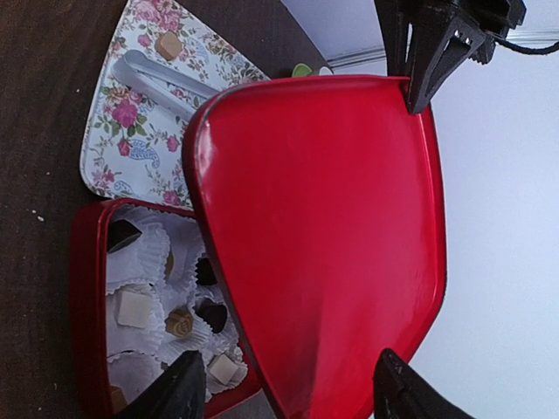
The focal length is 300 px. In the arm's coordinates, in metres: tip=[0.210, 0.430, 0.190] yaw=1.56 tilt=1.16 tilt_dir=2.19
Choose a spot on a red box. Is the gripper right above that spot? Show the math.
Red box: pixel (87, 288)
Where the gripper would land: (268, 362)
Error right in the picture ≈ -0.009 m
Error up in the picture ≈ 0.015 m
Picture right, in the arm's axes = (cos(yaw), sin(yaw)) = (cos(1.56), sin(1.56)) = (0.011, 1.000)
Picture up, in the arm's axes = (-sin(yaw), cos(yaw)) = (-1.000, 0.011)
Move = error right × picture right + error up × picture up = -0.009 × (0.011, 1.000) + 0.015 × (-1.000, 0.011) = (-0.015, -0.009) m
Target = tip + move = (0.210, 0.430) + (-0.015, -0.009) = (0.195, 0.421) m
Distance to move = √((-0.015)² + (-0.009)²) = 0.017 m
Lined up (within 0.02 m)? 0.017 < 0.02, so yes
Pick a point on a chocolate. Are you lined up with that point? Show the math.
Chocolate: pixel (179, 323)
Where the gripper would land: (268, 362)
Error right in the picture ≈ 0.090 m (measured in the arm's xy plane; from this camera angle, the point appears left of the landing spot)
Error up in the picture ≈ -0.025 m (measured in the arm's xy plane; from this camera angle, the point appears above the landing spot)
Picture right, in the arm's axes = (cos(yaw), sin(yaw)) = (cos(1.56), sin(1.56)) = (0.011, 1.000)
Picture up, in the arm's axes = (-sin(yaw), cos(yaw)) = (-1.000, 0.011)
Move = error right × picture right + error up × picture up = 0.090 × (0.011, 1.000) + (-0.025) × (-1.000, 0.011) = (0.026, 0.090) m
Target = tip + move = (0.210, 0.430) + (0.026, 0.090) = (0.236, 0.520) m
Distance to move = √(0.026² + 0.090²) = 0.094 m
Lined up (within 0.02 m)? 0.094 ≥ 0.02, so no
